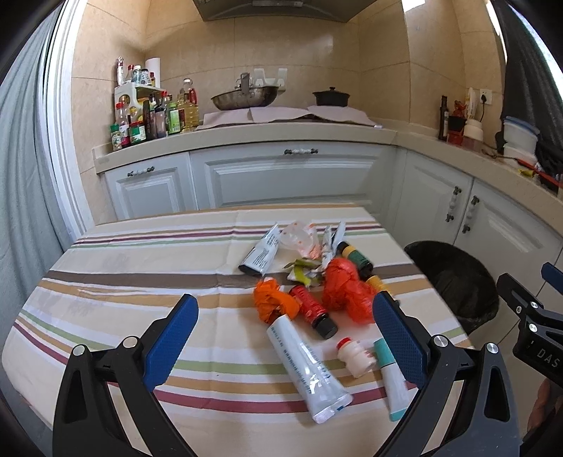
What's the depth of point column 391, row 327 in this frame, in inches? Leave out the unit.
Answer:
3.4
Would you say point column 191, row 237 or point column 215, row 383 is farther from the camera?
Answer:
point column 191, row 237
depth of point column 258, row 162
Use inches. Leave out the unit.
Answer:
28.5
